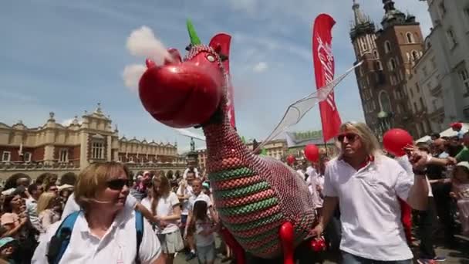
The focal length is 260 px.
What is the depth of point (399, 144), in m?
2.375
